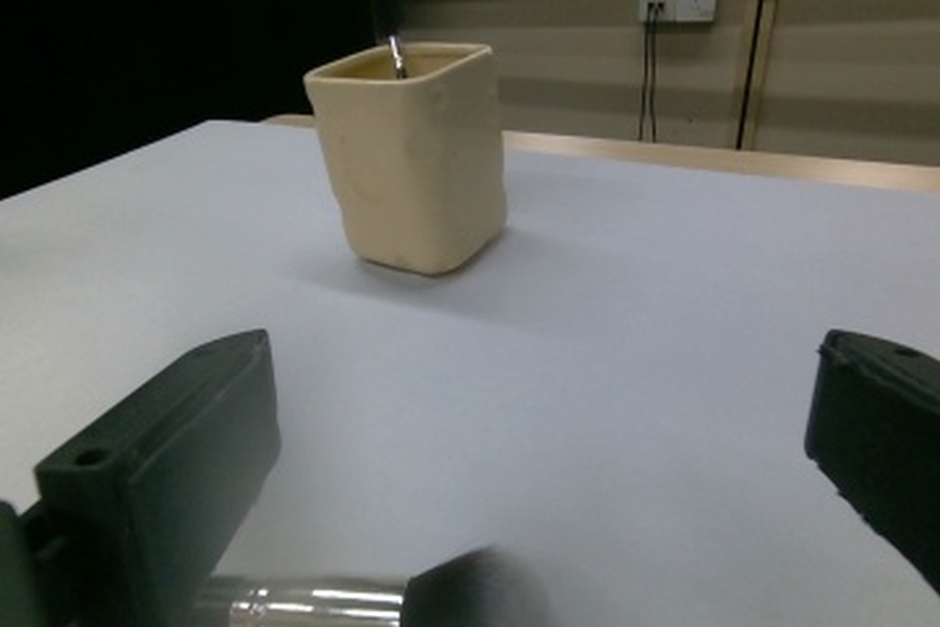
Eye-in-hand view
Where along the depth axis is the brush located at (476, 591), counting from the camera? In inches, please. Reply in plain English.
The brush located at (476, 591) is at a depth of 5.7 in.
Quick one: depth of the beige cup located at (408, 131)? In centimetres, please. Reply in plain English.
From the lens, the beige cup located at (408, 131) is about 26.8 cm away.
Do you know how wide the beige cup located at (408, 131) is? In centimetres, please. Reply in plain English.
The true width of the beige cup located at (408, 131) is 9.6 cm.
